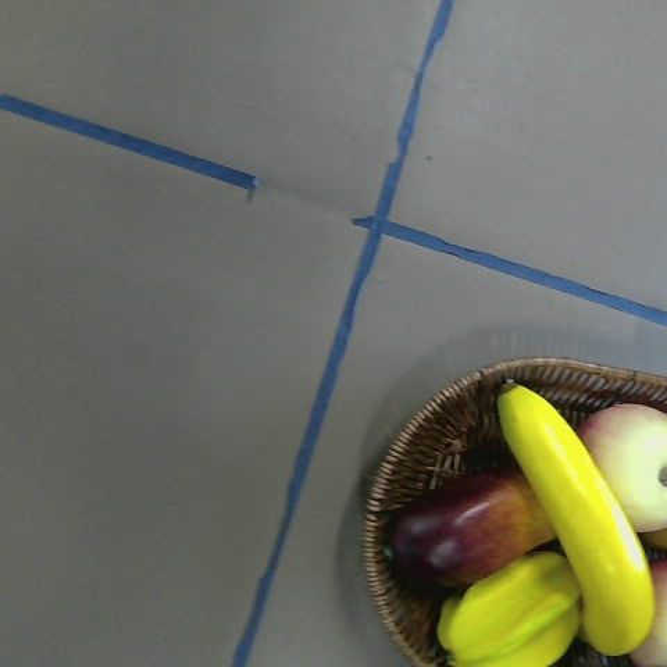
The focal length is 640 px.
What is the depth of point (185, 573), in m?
0.42
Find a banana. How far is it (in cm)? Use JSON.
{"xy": [594, 531], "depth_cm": 37.6}
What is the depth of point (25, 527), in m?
0.41
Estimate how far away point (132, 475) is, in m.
0.42
